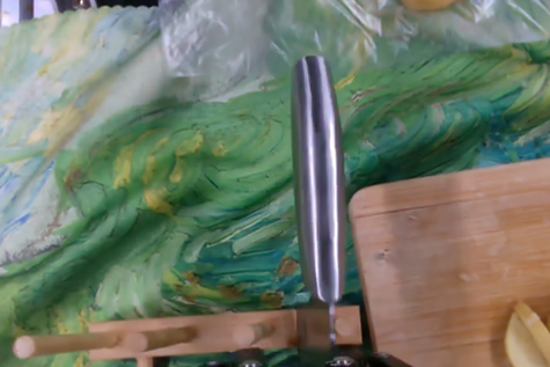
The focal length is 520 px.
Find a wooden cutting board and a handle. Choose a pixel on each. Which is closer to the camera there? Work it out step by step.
Wooden cutting board: pixel (479, 239), depth ≈ 30.0 cm
Handle: pixel (315, 117), depth ≈ 24.8 cm
Depths: 24.8 < 30.0
Answer: handle
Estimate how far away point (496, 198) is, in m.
0.306
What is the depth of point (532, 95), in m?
0.318
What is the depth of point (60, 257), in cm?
31.8
